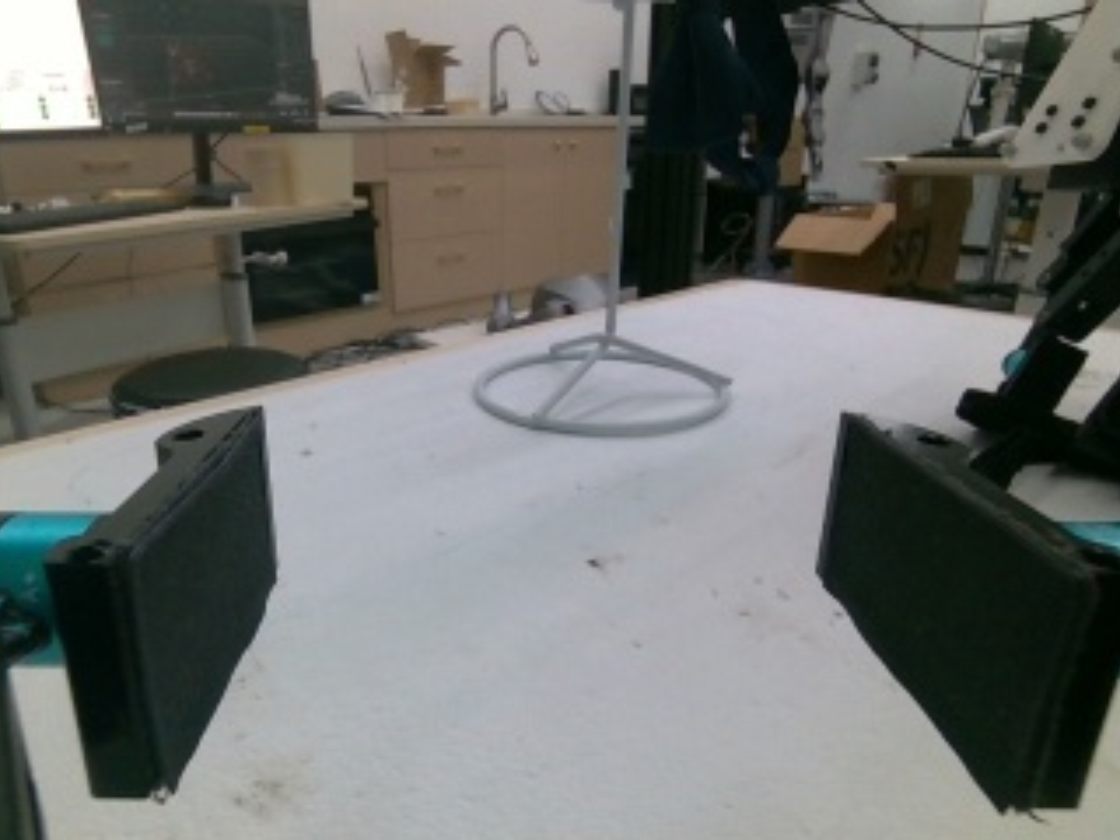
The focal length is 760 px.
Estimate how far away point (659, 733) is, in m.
0.180
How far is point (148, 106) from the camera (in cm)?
170.3
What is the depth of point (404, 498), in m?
0.301
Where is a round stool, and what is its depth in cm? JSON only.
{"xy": [201, 376], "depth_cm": 121.8}
